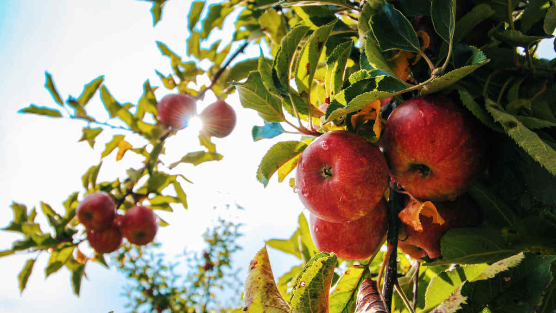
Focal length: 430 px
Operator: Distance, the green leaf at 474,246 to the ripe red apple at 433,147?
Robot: 3.2 inches
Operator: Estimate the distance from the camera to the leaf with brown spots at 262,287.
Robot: 12.2 inches
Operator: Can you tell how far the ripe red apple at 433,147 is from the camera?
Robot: 12.1 inches
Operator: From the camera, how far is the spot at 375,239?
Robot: 14.0 inches
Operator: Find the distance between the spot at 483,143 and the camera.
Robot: 12.5 inches
